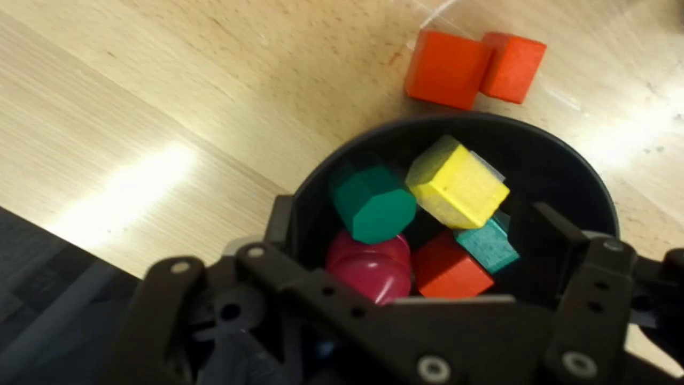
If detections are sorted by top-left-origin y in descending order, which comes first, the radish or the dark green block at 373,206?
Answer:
the radish
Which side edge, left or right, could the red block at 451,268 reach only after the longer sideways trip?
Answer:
left
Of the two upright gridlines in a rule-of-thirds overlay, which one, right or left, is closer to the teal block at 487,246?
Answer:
right
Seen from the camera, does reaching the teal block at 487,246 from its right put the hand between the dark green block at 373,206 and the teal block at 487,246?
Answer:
no
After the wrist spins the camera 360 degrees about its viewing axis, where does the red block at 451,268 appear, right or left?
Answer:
right
